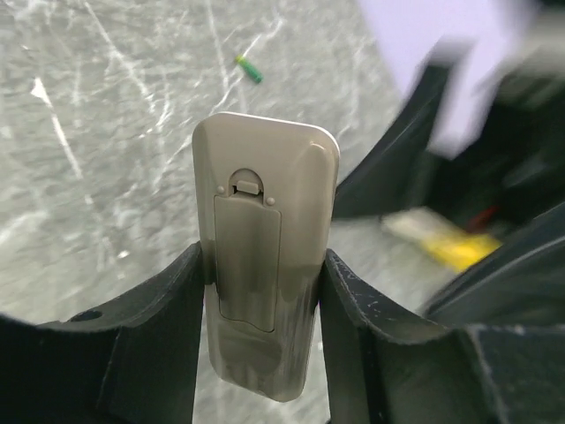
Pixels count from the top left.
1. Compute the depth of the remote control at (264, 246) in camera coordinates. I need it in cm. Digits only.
11.9
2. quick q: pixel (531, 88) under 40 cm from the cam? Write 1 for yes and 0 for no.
1
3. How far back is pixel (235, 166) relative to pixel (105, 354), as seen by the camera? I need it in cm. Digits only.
5.7
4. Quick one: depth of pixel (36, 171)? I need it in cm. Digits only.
28.5
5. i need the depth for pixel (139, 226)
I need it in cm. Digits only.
32.1
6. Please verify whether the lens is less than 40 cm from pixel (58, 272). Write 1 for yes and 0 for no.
1
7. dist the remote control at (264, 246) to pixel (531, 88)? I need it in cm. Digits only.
16.1
